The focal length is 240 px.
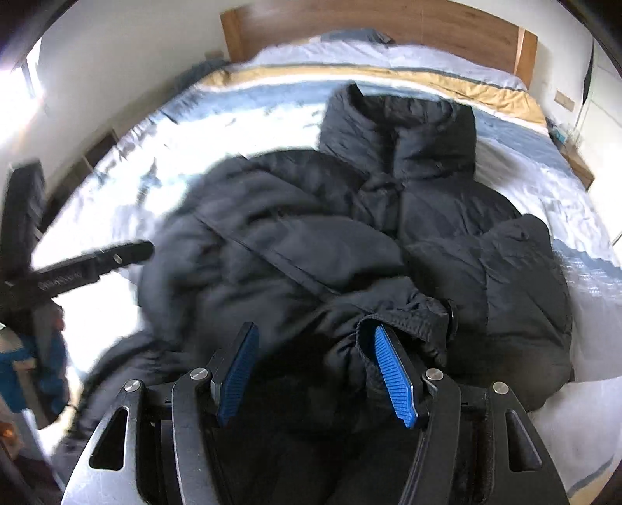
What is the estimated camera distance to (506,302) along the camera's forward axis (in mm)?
153

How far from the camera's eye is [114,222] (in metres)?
0.397

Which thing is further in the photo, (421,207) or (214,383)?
(421,207)

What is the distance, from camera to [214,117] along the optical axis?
2.055 ft

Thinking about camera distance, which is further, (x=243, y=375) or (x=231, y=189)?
(x=231, y=189)

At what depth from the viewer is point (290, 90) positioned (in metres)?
0.681

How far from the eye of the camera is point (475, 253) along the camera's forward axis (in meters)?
0.175

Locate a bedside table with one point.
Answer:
[579,166]

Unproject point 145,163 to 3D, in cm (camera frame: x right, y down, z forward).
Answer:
(-50.2, -29.9, 52.1)

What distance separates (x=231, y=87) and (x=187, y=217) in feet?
3.434

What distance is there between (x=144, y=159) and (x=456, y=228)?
31.79 inches

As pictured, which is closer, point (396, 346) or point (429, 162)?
point (396, 346)

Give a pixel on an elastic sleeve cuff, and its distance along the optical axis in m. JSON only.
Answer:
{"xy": [404, 322], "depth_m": 0.112}

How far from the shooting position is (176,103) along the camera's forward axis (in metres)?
0.744

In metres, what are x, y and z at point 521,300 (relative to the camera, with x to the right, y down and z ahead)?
(0.179, 0.031, 0.151)

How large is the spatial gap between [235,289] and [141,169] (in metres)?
0.627

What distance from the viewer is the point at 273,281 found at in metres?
0.171

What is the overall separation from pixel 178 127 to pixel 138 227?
50.3cm

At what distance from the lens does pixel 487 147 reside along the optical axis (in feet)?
1.388
